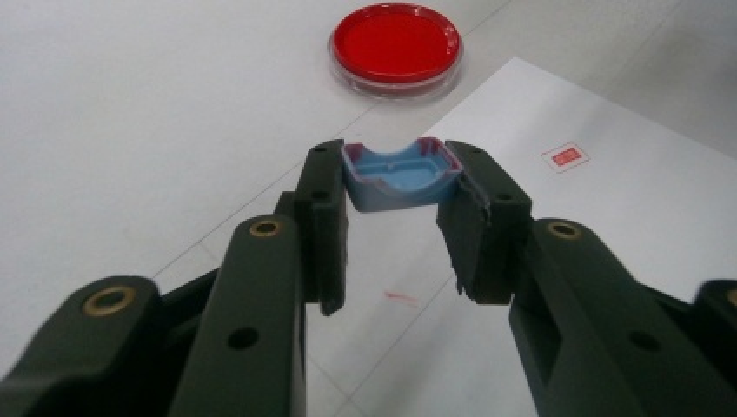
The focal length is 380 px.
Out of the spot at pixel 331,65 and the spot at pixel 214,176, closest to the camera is the spot at pixel 214,176.
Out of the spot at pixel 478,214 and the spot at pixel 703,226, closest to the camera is the spot at pixel 478,214.
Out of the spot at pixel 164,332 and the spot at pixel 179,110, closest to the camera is the spot at pixel 164,332.
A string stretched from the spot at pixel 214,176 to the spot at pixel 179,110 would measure 5.6 cm.
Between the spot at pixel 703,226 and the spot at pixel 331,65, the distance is 20.9 cm.
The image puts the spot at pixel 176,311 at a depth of 6.9 cm.
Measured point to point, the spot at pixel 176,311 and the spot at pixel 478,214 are 6.3 cm apart.
